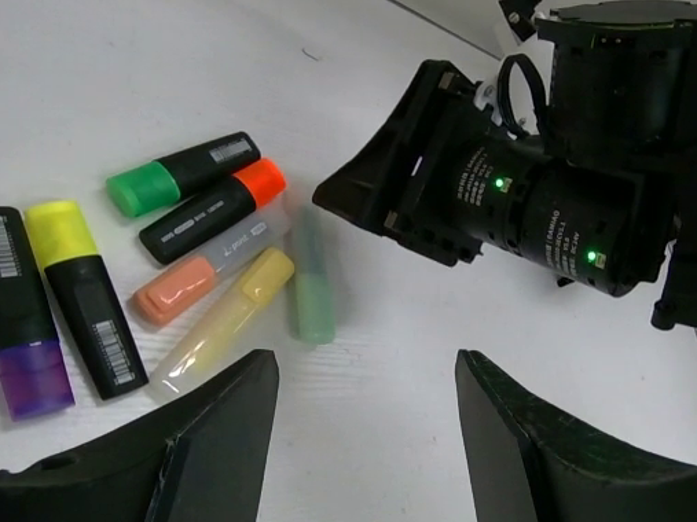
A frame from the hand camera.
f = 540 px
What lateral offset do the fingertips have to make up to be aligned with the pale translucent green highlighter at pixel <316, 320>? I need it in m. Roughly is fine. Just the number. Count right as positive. -0.04
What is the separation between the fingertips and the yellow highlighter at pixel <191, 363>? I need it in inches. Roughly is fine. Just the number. 7
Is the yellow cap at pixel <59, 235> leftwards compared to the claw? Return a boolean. True
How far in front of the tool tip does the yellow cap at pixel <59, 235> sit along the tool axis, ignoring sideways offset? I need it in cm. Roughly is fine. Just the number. 11
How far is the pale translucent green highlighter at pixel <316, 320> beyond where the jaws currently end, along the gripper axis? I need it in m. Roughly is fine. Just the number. 0.13
